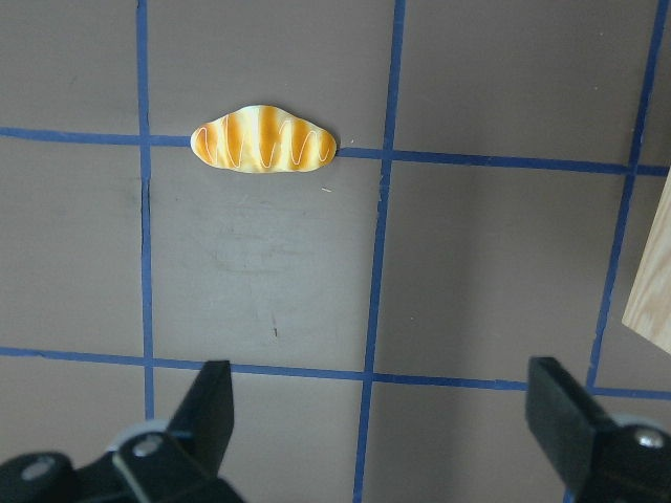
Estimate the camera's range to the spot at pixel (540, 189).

Approximately 48.3 centimeters.

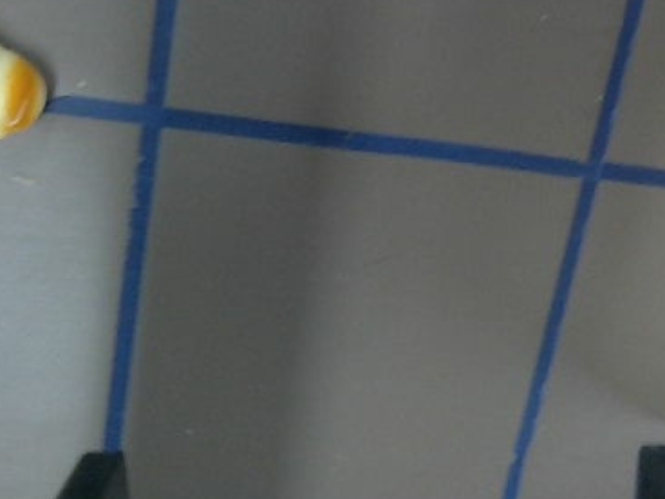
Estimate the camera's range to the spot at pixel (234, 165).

Approximately 42.9 centimeters.

